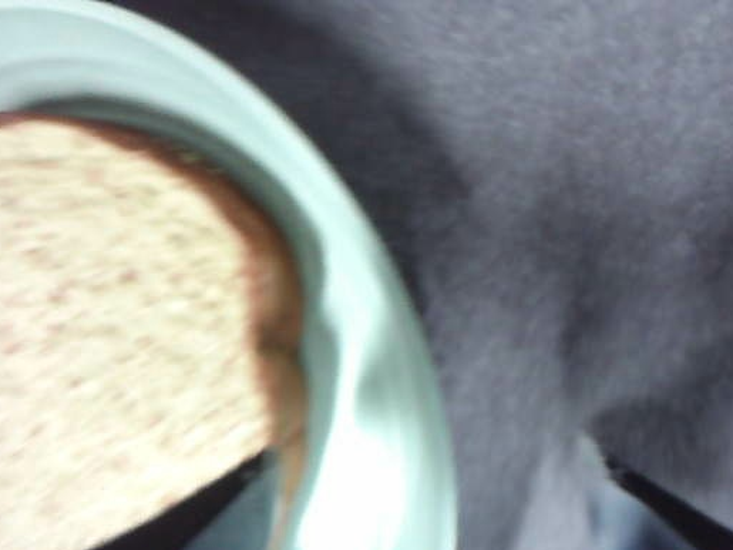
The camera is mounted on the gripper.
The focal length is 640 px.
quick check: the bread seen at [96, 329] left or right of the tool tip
Left for the bread seen at [96, 329].
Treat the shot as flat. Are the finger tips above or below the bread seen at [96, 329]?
The finger tips appear below the bread seen at [96, 329] in the shot.
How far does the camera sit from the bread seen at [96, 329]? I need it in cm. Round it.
It's about 15 centimeters away.
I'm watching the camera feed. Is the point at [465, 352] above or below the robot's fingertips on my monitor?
In the image, the point at [465, 352] is above the robot's fingertips.
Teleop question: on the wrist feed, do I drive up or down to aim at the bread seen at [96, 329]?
Up from the camera's view.
